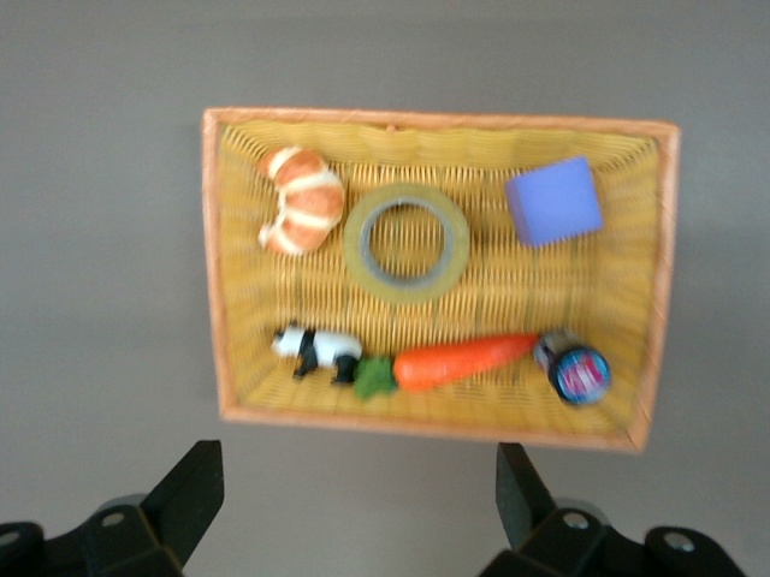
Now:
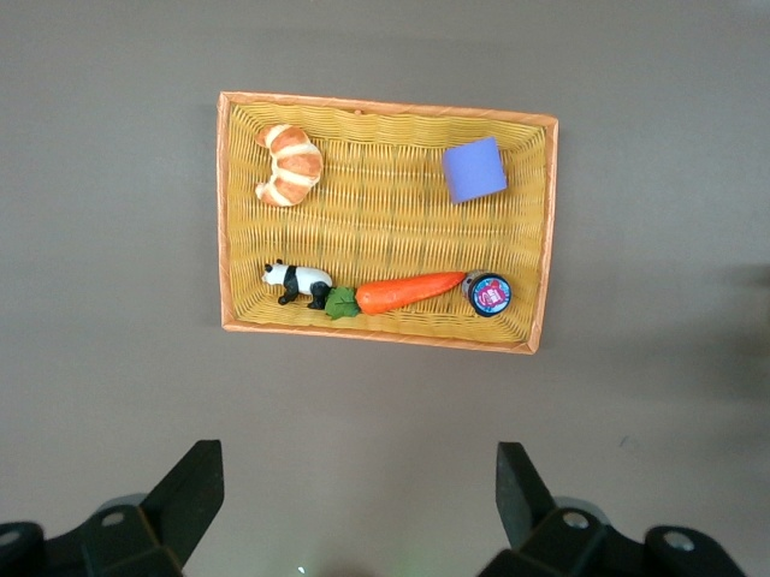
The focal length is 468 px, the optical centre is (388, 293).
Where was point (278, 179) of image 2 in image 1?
[287, 222]
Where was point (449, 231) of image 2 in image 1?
[515, 278]
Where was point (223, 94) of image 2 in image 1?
[208, 112]
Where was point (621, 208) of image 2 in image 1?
[755, 241]
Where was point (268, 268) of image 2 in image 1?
[279, 335]
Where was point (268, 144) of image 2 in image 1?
[273, 175]
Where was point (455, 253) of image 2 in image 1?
[524, 306]
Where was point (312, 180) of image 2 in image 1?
[331, 222]
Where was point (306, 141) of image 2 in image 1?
[321, 169]
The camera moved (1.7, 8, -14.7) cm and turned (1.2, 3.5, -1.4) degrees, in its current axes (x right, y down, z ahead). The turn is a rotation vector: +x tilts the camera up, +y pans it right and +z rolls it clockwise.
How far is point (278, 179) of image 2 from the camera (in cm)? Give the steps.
Same point in image 1: (287, 222)
Lens distortion: small
Without the rotation = (287, 222) rotated by (-1.2, -3.5, 1.4) degrees = (259, 228)
Parallax in y = 228 - 179 = 49 px
Pixels from centre = 228 - 293 = -65 px
Depth = (focal length * move down - pixels from centre * move ahead) / parallax = (468 * 8 - (-65) * (-14.7)) / 49 = (3744 - 955.5) / 49 = 2788.5 / 49 = 56.9 cm
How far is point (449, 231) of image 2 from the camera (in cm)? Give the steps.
Same point in image 1: (515, 278)
Lens distortion: small
Without the rotation = (515, 278) rotated by (-1.2, -3.5, 1.4) degrees = (485, 291)
Parallax in y = 291 - 231 = 60 px
Pixels from centre = 291 - 293 = -2 px
Depth = (focal length * move down - pixels from centre * move ahead) / parallax = (468 * 8 - (-2) * (-14.7)) / 60 = (3744 - 29.4) / 60 = 3714.6 / 60 = 61.9 cm
